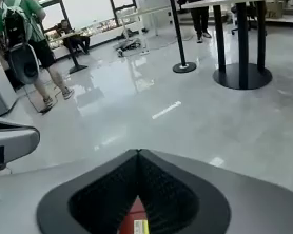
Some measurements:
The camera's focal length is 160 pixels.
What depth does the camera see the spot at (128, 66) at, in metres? Roughly 2.381 metres.
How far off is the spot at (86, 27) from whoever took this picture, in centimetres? Its depth is about 430.6 centimetres.
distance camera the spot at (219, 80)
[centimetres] Estimated at 139.1 centimetres.
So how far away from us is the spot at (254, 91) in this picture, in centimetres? 114.9 centimetres, roughly.
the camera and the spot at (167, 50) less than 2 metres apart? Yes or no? no
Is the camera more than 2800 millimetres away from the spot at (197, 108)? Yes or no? no
